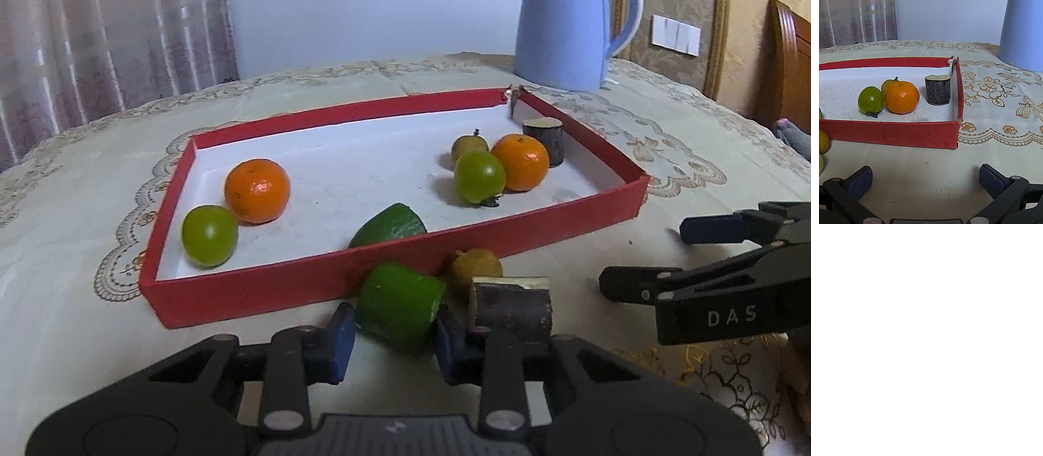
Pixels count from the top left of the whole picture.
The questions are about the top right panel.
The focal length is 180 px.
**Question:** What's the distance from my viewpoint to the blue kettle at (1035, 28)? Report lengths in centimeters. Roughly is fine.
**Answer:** Approximately 33 cm.

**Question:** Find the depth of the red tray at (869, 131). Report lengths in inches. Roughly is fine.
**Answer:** Approximately 7 in.

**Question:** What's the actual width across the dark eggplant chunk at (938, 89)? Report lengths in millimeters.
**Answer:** Approximately 32 mm.

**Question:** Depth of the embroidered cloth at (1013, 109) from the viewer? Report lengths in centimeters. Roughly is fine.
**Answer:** Approximately 24 cm.

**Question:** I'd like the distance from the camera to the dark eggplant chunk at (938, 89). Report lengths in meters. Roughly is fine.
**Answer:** Approximately 0.23 m.

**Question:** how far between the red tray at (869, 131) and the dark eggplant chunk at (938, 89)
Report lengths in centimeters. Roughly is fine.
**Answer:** Approximately 11 cm.

